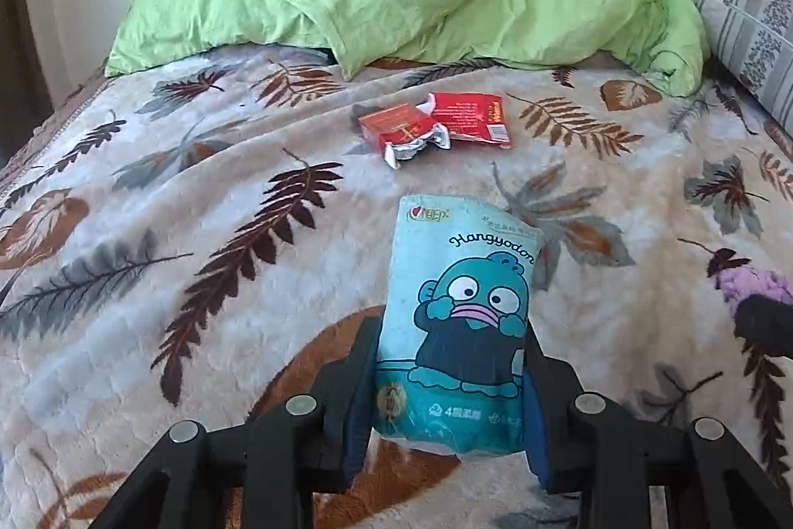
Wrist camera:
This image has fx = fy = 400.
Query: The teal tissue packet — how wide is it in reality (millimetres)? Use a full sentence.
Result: The width across the teal tissue packet works out to 37 millimeters.
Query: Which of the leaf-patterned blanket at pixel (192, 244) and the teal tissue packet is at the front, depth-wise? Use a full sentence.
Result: Between the leaf-patterned blanket and the teal tissue packet, the lens is nearest to the teal tissue packet.
